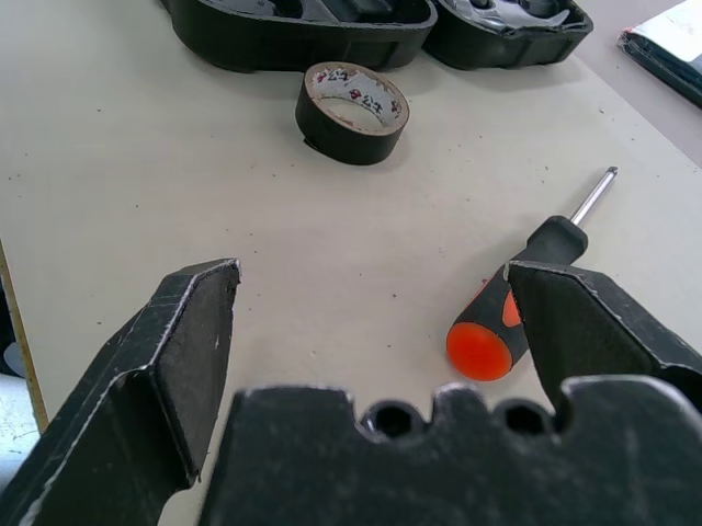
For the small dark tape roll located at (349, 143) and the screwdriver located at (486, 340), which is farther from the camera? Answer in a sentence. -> Out of the small dark tape roll located at (349, 143) and the screwdriver located at (486, 340), the one further from the camera is the small dark tape roll.
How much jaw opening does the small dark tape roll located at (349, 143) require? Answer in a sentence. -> To grasp the small dark tape roll located at (349, 143), the gripper must open about 0.046 m.
